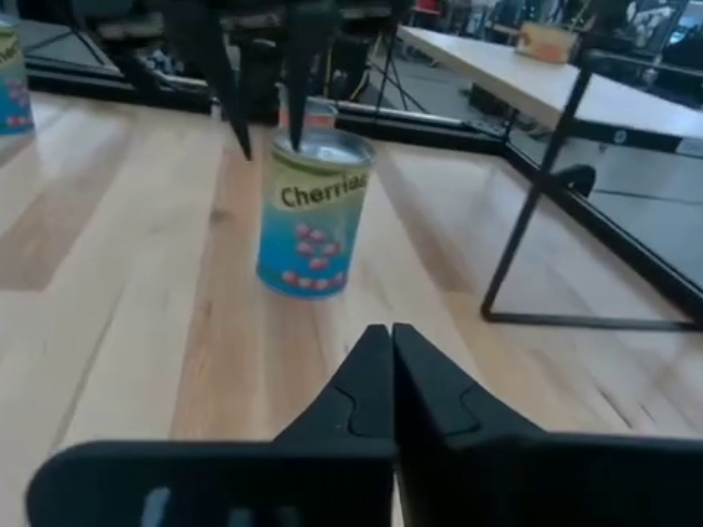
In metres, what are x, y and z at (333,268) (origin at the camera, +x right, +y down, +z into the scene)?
(-0.012, 0.003, 0.319)

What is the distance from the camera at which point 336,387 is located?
73mm

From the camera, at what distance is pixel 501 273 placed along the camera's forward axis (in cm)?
32.5

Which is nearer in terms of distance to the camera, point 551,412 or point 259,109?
point 551,412

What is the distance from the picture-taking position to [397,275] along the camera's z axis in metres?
0.37

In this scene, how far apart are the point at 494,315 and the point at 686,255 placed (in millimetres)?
261

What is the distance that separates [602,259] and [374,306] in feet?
0.89

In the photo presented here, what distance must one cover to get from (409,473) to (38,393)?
21.4cm

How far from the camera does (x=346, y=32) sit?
1.036 feet

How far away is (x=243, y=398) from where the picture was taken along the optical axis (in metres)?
0.24

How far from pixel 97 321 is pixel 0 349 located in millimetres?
47

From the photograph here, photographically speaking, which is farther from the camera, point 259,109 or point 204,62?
point 259,109

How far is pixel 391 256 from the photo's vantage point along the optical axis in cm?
39.6

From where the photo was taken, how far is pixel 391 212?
471 mm

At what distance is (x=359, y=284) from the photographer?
0.35m

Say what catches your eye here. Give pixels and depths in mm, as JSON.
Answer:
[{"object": "cherry can", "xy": [312, 215], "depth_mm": 292}]

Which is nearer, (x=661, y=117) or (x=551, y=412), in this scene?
(x=551, y=412)

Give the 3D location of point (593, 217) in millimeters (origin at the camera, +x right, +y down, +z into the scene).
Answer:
(268, -51, 532)
